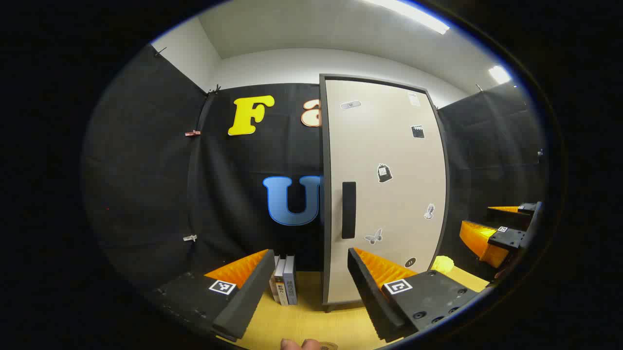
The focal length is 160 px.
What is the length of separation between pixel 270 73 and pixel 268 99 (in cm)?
29.8

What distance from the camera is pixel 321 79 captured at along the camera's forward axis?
36.4cm

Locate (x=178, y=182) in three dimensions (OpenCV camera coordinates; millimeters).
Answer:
(-689, 33, 599)

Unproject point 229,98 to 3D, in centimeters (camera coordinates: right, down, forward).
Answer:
(-52.5, -57.5, 79.0)

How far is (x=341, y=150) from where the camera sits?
338 mm

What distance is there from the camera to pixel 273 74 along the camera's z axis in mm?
849

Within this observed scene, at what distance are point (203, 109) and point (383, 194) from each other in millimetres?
1105

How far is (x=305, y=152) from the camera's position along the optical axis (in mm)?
796

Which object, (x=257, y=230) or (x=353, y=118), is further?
(x=257, y=230)

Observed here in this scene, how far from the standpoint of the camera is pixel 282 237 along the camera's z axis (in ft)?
2.473

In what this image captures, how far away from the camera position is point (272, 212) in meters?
0.757

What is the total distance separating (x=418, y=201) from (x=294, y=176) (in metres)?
0.582

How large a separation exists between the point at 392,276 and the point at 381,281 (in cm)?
1.0

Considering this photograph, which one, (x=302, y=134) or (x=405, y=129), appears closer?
(x=405, y=129)

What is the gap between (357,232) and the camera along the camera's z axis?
31.9cm

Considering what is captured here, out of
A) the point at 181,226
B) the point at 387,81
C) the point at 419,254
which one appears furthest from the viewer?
the point at 181,226

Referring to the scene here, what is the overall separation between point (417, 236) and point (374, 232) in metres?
0.143

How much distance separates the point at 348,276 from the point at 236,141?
2.820ft

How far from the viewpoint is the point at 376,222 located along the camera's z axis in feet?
1.047

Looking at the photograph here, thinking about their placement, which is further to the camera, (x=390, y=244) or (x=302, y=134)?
(x=302, y=134)

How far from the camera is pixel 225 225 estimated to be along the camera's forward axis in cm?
74.3

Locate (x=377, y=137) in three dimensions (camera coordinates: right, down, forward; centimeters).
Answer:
(16.0, -10.7, 33.4)

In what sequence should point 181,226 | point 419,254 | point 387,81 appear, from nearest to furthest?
point 419,254 < point 387,81 < point 181,226
